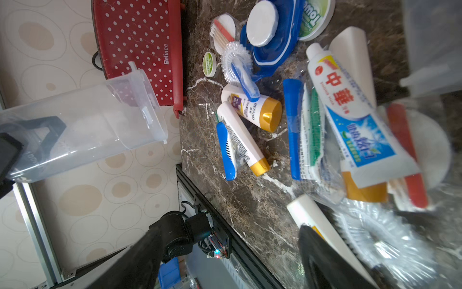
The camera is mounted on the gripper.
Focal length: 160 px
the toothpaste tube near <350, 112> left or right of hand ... right
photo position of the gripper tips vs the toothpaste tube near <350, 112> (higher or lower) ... lower
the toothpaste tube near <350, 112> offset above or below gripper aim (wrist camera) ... up: 0.058 m
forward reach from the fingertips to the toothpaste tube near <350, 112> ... 0.039 m
